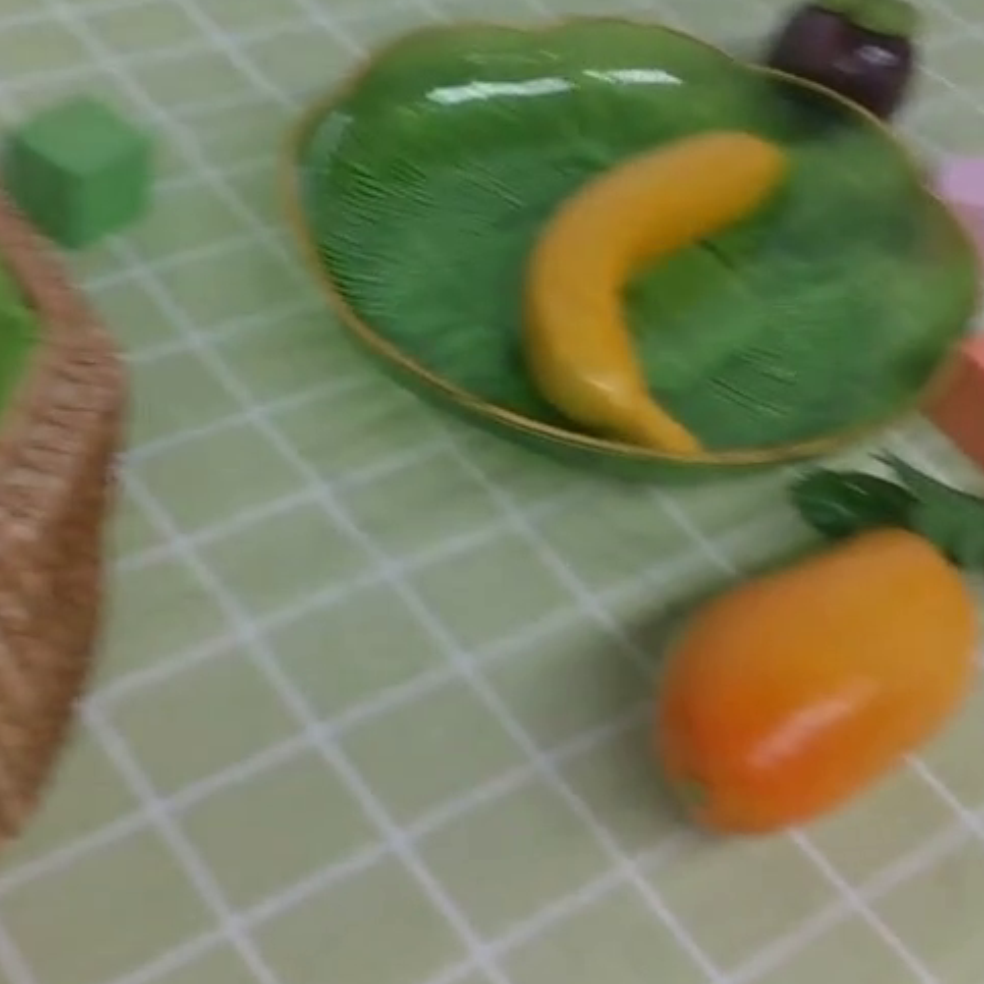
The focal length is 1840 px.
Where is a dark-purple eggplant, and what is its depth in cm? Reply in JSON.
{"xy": [846, 35], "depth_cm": 69.9}
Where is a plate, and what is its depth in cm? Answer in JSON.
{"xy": [801, 320], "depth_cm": 65.4}
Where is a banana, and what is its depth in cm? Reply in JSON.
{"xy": [657, 204], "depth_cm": 64.1}
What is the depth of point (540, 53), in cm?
71.4
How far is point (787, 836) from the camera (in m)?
0.51
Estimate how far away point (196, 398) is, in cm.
60.0
